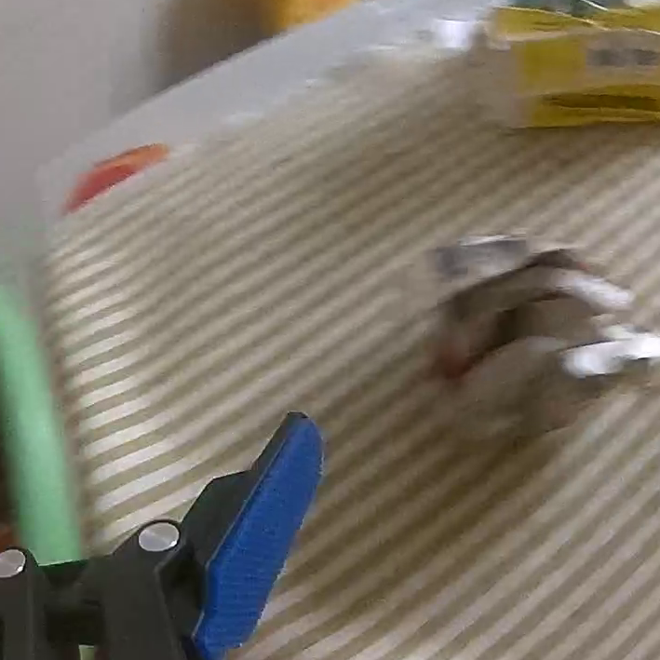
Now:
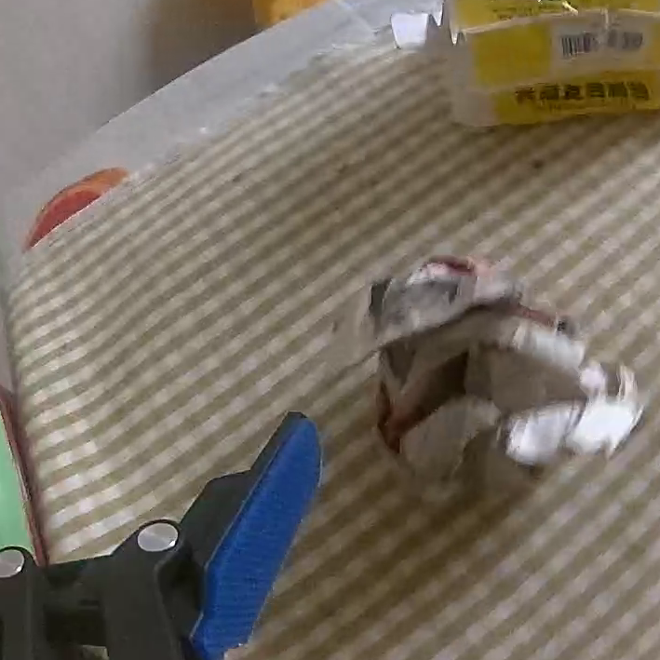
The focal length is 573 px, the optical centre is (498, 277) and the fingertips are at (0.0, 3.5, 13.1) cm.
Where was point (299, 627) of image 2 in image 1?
[347, 576]
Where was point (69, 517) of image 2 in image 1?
[110, 472]
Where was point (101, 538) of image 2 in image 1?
[145, 493]
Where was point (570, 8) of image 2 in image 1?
[597, 26]
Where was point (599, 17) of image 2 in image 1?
[623, 35]
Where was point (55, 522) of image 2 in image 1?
[96, 478]
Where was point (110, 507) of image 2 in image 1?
[155, 463]
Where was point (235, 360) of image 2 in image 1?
[284, 324]
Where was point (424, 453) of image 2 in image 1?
[481, 393]
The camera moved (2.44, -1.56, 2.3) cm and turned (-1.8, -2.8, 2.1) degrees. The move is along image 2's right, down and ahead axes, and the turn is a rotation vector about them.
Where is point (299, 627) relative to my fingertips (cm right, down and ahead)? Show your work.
In image 1: (347, 576)
Lens distortion: too large to triangulate
Depth: about 14.9 cm
Right of the camera: about -6.3 cm
Down from the camera: about 11.1 cm
Offset = (right, down, depth) - fingertips = (-6.3, 11.1, 14.9) - (0.0, 3.5, 13.1) = (-6.3, 7.6, 1.8) cm
Between the fingers? no
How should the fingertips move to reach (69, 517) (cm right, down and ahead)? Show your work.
In image 1: (110, 472)
Lens distortion: too large to triangulate
Depth: about 14.4 cm
Right of the camera: about -14.9 cm
Down from the camera: about 8.3 cm
Offset = (right, down, depth) - fingertips = (-14.9, 8.3, 14.4) - (0.0, 3.5, 13.1) = (-14.9, 4.8, 1.3) cm
Between the fingers? no
